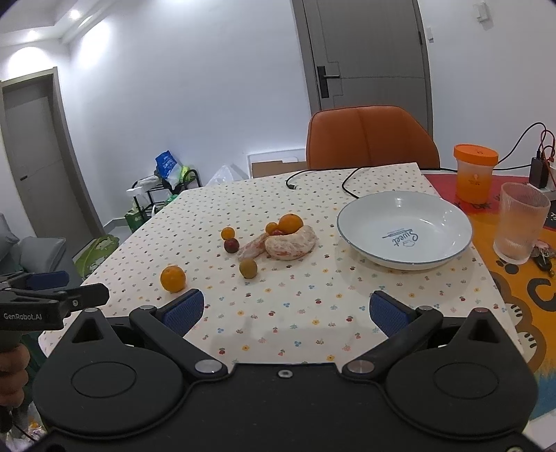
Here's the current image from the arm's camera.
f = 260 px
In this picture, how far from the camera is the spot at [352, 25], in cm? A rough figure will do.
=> Its depth is about 131 centimetres.
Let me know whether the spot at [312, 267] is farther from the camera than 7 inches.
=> Yes
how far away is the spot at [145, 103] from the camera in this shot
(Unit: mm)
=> Close to 1810 millimetres.
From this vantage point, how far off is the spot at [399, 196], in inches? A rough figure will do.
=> It's about 17 inches away.
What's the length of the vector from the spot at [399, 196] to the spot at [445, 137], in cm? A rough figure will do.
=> Roughly 138 centimetres.
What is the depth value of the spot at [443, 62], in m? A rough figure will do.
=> About 1.10 metres.
